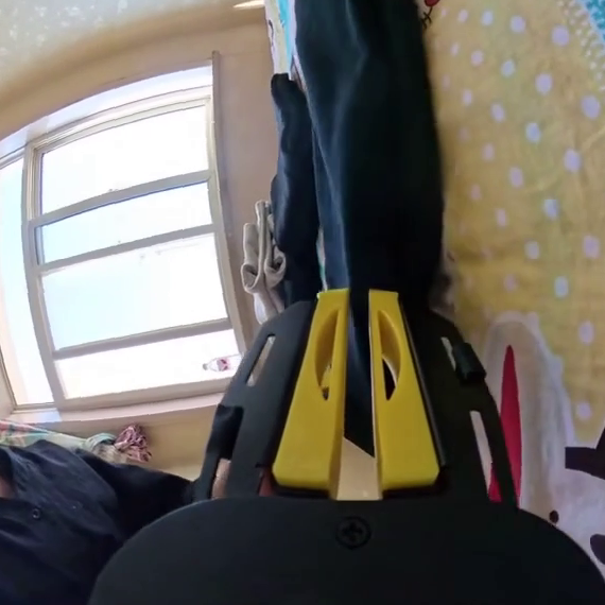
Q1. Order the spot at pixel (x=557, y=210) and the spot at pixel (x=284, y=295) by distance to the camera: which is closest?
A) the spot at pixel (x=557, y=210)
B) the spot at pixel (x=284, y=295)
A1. A

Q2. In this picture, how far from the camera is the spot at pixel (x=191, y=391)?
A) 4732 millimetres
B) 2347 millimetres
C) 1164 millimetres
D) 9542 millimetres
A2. C

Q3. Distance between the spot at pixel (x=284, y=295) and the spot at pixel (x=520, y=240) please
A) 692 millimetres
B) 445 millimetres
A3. B

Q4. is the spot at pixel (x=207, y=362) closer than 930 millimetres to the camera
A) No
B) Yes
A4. A

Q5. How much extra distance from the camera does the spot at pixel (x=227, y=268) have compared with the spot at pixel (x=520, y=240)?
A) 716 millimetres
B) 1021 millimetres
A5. B

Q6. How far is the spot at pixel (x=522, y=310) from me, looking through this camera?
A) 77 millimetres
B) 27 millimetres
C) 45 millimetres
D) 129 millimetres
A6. A

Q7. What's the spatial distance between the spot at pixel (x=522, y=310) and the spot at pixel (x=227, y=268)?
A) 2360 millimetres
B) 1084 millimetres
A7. B

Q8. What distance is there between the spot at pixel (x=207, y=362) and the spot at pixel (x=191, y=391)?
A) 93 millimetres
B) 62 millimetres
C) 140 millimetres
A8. C

